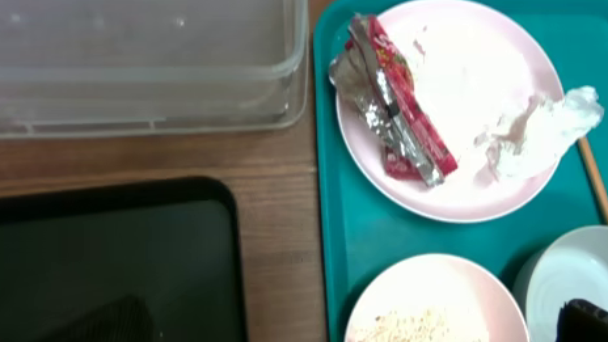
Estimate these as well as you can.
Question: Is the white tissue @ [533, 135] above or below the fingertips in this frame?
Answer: above

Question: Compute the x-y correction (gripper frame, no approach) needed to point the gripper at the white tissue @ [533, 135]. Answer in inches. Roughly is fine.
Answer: right 5, down 2

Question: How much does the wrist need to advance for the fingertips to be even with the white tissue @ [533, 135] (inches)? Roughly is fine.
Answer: 9

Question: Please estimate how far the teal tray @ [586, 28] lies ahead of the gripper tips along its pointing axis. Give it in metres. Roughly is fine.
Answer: 0.33

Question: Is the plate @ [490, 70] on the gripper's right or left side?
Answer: right

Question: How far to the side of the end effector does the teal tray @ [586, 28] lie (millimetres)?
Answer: right 210

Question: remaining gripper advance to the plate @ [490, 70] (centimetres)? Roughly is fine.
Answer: 29

